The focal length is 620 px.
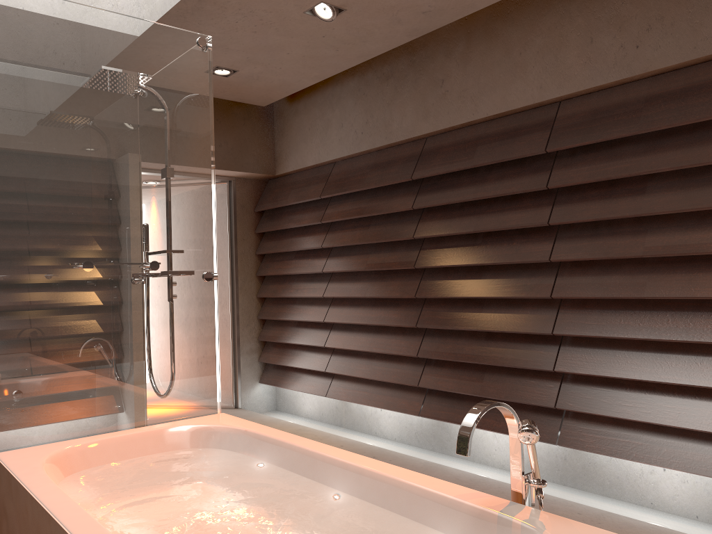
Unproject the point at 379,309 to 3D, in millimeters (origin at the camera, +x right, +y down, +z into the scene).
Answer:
(162, 292, 4284)

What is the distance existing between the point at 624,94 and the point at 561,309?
1107 mm

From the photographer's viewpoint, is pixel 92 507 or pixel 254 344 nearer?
pixel 92 507

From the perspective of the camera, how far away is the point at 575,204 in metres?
3.12

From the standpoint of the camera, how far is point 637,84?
297 cm

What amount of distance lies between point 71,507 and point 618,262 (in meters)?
2.53

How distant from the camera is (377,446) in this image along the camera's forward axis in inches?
156

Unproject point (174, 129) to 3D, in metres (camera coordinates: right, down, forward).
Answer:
(-0.79, -0.59, 2.67)

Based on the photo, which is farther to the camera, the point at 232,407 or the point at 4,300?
the point at 232,407

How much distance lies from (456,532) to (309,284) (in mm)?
3447

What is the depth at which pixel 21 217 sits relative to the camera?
228 centimetres

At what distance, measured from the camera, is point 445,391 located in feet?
12.3

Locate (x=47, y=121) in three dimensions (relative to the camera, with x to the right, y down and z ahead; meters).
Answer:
(-1.17, -0.55, 2.35)

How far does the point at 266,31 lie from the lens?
11.5 feet

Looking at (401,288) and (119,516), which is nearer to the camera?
(119,516)

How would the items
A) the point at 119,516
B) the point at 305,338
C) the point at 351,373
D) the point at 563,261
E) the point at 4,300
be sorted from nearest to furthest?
the point at 119,516 → the point at 4,300 → the point at 563,261 → the point at 351,373 → the point at 305,338

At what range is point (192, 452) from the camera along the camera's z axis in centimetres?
242

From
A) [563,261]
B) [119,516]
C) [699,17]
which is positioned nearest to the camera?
[119,516]

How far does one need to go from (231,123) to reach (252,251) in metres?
1.11

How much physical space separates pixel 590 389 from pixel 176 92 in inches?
95.3

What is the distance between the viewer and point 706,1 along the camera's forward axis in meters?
2.67

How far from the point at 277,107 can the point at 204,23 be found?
1942mm

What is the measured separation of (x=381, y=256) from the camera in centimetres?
425
